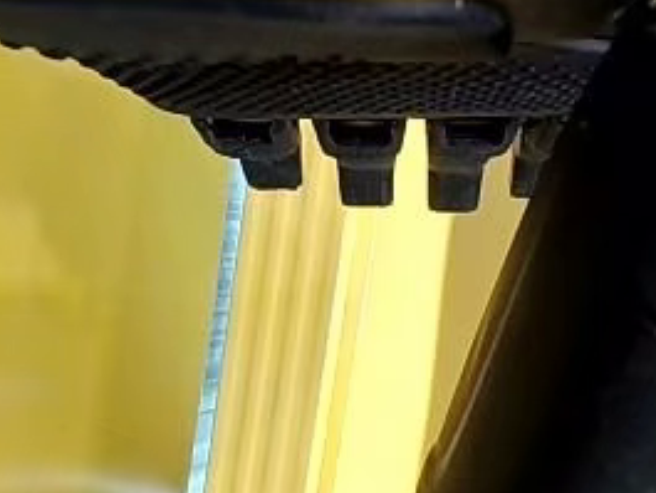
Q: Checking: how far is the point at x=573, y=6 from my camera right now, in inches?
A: 2.4
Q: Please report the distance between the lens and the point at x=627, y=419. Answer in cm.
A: 7.3
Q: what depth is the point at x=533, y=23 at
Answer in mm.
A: 64
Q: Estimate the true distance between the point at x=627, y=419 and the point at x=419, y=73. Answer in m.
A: 0.042
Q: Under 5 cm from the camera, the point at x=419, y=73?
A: No.
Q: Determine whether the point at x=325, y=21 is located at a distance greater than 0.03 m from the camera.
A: Yes.
